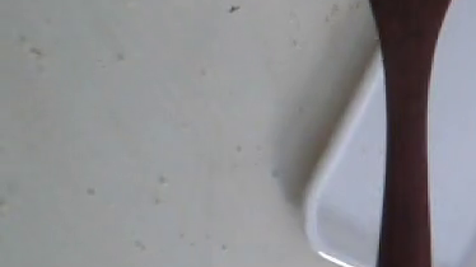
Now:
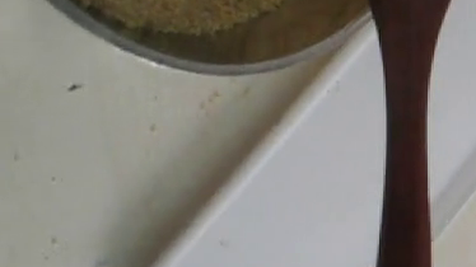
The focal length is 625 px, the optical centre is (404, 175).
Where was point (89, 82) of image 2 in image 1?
[241, 3]
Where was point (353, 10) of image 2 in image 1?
out of view
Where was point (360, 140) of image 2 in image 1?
[459, 47]
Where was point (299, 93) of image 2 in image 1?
hidden
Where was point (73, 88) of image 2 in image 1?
[232, 10]
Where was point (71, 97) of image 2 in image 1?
[231, 17]
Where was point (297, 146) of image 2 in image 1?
hidden
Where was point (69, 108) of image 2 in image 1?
[231, 28]
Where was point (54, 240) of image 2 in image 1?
[239, 149]
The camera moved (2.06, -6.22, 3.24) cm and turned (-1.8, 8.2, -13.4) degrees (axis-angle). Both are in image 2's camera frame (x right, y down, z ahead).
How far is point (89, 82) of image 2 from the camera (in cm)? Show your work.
Same point in image 1: (241, 3)
Lens distortion: small
With the camera's turn undone = (241, 3) rotated by (1.8, -8.2, 13.4) degrees = (190, -72)
Disparity in y = -72 − 82 = -154 px
Pixels from centre = -72 − 175 = -247 px
Depth = (focal length × move down − pixels from centre × move ahead) ÷ disparity = (625 × (-6.22) − (-247) × 3.24) ÷ (-154) = (-3887.5 − (-800.28)) ÷ (-154) = -3087.22 ÷ (-154) = 20.0 cm
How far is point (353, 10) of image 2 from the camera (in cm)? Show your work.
Same point in image 1: out of view, so can't triangulate
Estimated depth ≈ 18.3 cm
